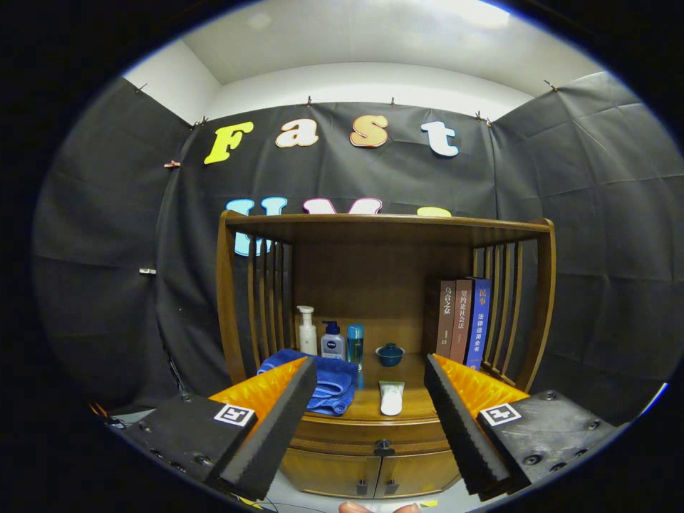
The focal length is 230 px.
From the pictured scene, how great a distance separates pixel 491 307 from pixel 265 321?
1.715 ft

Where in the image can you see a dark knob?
(382, 448)

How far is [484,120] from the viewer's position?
1.064m

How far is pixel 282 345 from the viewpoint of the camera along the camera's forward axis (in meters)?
0.554

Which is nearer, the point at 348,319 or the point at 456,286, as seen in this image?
the point at 456,286

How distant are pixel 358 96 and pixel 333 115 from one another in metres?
0.295

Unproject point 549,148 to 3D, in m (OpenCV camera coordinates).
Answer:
(0.936, -0.613, 0.637)

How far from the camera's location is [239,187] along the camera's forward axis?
3.510 feet

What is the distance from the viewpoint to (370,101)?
1.167m

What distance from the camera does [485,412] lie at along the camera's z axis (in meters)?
0.054

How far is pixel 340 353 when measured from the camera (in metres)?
0.538

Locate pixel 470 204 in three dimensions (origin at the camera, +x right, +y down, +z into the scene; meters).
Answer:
(0.622, -0.306, 0.999)

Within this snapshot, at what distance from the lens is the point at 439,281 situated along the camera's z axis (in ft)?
1.571

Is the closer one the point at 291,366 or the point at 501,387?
the point at 501,387

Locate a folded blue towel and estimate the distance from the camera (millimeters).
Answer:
[324,380], 363 millimeters

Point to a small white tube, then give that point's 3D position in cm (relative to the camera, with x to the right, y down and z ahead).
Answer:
(392, 397), at (8.4, 30.0, 35.0)

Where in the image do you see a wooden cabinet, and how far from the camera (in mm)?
[385, 285], 641 mm

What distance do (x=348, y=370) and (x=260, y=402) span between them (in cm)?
38.4

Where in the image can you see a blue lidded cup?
[390,353]

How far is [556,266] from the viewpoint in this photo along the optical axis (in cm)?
63.3

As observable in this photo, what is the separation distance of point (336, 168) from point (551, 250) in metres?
1.014

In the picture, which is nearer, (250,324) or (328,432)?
(328,432)
